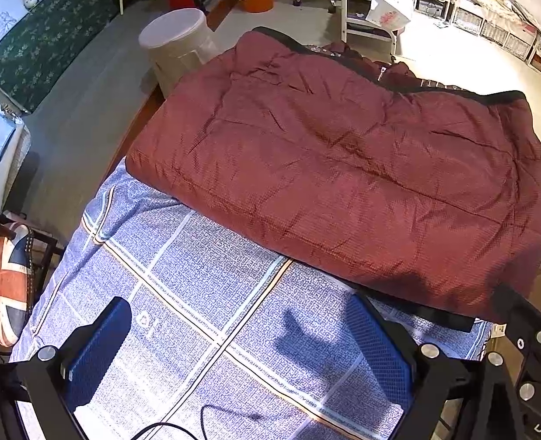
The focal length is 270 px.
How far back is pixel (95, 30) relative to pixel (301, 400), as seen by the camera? approx. 144.7 cm
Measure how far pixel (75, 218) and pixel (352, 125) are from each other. approx. 131.7 cm
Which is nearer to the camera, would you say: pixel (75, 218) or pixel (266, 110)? pixel (266, 110)
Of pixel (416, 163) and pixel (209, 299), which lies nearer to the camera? pixel (416, 163)
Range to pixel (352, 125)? approx. 25.6 cm
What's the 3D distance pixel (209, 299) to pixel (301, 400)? approx. 19.5 cm
